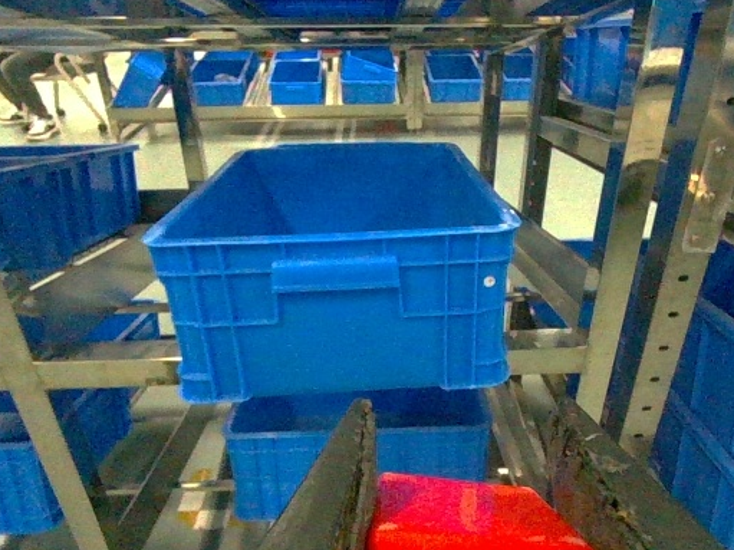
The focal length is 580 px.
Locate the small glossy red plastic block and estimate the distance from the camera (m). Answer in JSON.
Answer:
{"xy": [480, 547], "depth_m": 0.071}

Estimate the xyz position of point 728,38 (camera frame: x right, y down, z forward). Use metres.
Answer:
(0.338, -0.223, 0.517)

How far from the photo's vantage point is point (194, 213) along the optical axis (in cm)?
60.0

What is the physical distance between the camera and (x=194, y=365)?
536 millimetres

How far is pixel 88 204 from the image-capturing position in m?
1.102

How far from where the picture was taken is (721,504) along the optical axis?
709 mm

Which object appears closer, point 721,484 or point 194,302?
point 194,302

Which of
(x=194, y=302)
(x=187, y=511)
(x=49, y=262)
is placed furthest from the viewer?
(x=187, y=511)

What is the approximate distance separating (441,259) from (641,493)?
1.390 ft

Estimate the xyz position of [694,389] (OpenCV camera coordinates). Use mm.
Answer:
(449, 159, 759)

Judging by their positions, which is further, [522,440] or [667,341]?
[522,440]

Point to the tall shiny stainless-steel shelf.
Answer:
(658, 197)

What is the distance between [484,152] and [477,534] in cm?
121.5

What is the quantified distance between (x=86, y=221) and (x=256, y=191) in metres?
0.447

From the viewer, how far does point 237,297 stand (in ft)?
1.649

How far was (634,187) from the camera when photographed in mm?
551

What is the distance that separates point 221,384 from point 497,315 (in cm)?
26.0

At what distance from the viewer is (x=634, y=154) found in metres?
0.537

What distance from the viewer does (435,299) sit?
1.660ft
